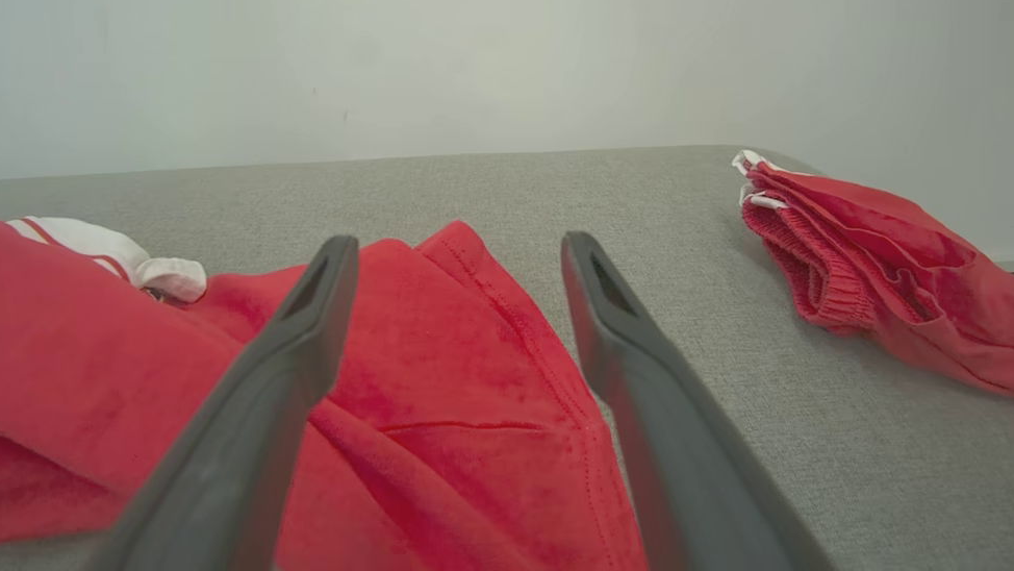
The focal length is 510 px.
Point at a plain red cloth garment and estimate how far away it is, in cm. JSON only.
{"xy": [895, 282], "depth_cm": 24.5}
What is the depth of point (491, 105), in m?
0.66
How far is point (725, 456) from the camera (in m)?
0.06
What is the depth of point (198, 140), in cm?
66.6
